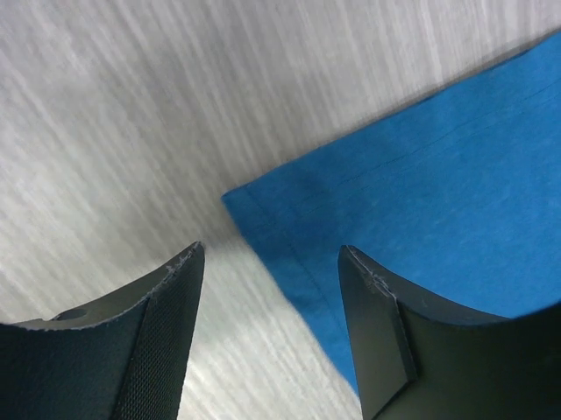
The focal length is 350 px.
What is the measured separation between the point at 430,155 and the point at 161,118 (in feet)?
0.384

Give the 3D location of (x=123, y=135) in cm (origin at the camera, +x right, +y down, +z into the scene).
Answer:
(-6.0, -2.9, 13.1)

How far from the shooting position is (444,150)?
15.7cm

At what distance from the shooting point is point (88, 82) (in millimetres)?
123

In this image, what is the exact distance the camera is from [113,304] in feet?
0.275

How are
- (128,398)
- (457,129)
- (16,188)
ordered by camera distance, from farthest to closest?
1. (457,129)
2. (16,188)
3. (128,398)

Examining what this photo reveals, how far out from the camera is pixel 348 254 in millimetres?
133

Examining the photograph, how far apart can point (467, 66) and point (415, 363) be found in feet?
0.434

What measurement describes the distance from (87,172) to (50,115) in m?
0.024

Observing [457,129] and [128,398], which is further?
[457,129]

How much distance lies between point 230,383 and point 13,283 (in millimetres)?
110

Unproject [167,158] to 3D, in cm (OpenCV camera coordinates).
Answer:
(-4.5, -2.1, 13.7)

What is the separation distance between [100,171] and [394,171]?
12.4 cm

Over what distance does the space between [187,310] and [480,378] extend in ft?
0.305

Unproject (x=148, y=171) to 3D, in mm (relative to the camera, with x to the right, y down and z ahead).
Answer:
(-53, -16, 137)

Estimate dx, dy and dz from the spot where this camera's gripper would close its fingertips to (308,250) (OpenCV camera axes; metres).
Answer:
(0.016, 0.000, 0.011)

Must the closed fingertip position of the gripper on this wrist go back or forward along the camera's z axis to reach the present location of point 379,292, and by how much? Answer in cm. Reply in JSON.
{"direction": "back", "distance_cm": 5.6}

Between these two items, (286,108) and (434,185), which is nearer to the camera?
(286,108)

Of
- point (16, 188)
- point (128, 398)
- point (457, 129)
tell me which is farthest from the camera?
point (457, 129)

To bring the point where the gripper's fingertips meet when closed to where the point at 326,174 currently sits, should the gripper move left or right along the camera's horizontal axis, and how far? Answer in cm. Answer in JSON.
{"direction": "right", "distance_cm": 2.3}

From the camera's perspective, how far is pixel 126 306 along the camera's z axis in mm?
81

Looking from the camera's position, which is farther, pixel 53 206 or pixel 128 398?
pixel 53 206

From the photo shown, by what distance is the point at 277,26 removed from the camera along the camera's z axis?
0.129 meters

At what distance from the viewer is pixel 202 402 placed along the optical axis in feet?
0.587

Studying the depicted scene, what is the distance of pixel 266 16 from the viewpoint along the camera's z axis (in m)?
0.127

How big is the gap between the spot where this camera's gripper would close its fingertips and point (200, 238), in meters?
0.033

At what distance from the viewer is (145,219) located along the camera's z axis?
0.468 feet
